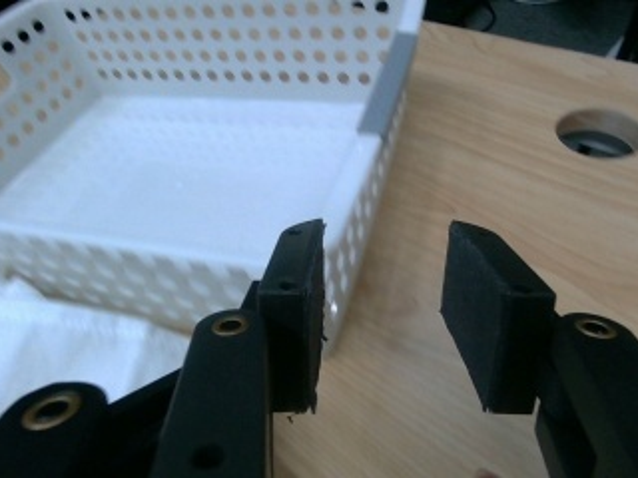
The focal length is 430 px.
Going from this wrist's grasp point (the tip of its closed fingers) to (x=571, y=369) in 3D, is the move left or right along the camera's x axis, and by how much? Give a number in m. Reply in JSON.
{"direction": "right", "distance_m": 0.022}

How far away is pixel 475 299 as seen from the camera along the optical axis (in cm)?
8.4

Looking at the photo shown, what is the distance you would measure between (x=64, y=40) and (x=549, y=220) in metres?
0.371

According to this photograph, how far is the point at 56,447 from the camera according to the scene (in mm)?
51

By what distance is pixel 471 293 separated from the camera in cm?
8.5

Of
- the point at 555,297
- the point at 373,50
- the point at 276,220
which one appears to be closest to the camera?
the point at 555,297

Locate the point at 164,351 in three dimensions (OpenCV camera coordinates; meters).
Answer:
(-0.054, 0.039, 0.154)

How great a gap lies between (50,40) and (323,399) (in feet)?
1.107

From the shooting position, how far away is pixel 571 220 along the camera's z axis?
0.217 metres

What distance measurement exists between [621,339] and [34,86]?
1.295ft

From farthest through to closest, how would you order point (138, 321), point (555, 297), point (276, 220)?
point (276, 220) → point (138, 321) → point (555, 297)

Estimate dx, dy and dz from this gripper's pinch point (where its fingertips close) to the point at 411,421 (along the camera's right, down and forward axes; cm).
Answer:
(2.2, 6.6, 5.9)

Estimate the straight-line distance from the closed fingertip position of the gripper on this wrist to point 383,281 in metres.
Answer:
0.105

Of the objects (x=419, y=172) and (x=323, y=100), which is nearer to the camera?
(x=419, y=172)

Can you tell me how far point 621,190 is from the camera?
0.223m

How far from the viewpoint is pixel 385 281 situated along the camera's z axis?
0.702 feet

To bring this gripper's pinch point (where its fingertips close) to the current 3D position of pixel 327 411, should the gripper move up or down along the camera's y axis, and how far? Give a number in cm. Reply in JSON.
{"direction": "down", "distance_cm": 6.5}

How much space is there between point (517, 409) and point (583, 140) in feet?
0.846

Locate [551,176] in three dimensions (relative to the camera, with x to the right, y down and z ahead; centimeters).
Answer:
(13.2, -3.6, 23.8)

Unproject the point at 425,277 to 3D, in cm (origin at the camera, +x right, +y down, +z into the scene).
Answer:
(5.3, 1.9, 21.1)

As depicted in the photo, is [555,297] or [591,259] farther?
[591,259]

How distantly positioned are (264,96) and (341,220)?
0.701 feet

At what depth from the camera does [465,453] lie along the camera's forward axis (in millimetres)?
160

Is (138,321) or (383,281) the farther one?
(383,281)

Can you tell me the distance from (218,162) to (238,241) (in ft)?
0.250

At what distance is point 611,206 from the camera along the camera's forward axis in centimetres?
21.8

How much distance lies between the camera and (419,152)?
10.61 inches
